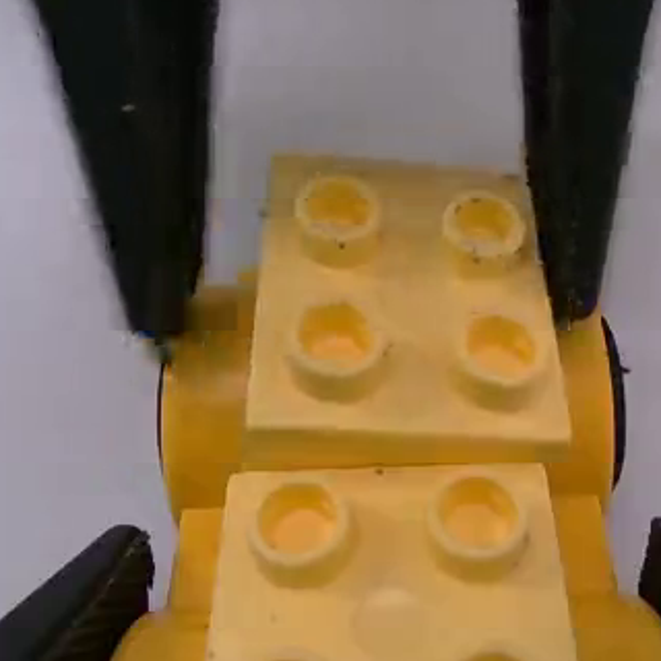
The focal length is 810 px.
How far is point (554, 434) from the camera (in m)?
0.079
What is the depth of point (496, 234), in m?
0.093
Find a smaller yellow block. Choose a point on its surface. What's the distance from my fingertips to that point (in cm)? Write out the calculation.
Where the fingertips would meet: at (411, 571), depth ≈ 9.5 cm
Smaller yellow block: at (391, 620), depth ≈ 6.8 cm
Forward = object depth - fingertip depth = 6.8 - 9.5 = -2.7 cm
Right of the fingertips ≈ -0.2 cm
Down from the fingertips ≈ -0.6 cm
Total distance = √(forward² + right² + down²) = √((-2.7)² + (-0.2)² + (-0.6)²) = 2.8 cm
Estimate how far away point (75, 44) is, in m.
0.080
